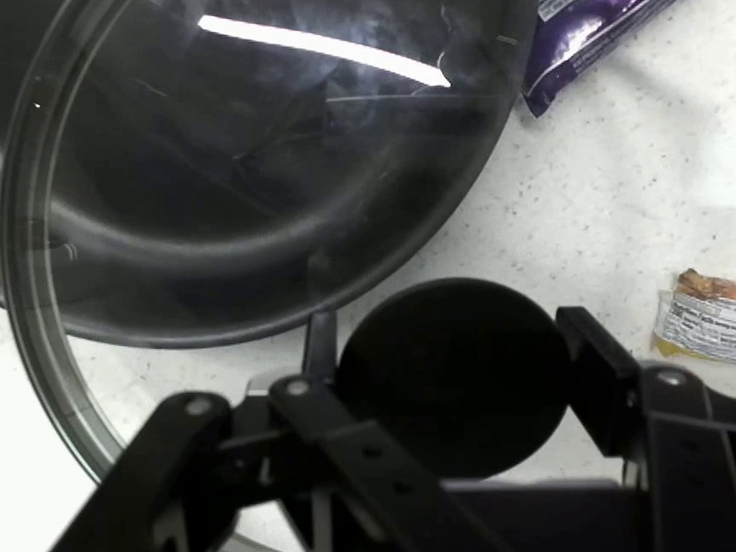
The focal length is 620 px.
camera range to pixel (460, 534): 3.0 in
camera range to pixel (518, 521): 3.4 in
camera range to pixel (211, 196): 11.4 in
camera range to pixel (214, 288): 11.3 in
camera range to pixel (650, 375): 4.9 in
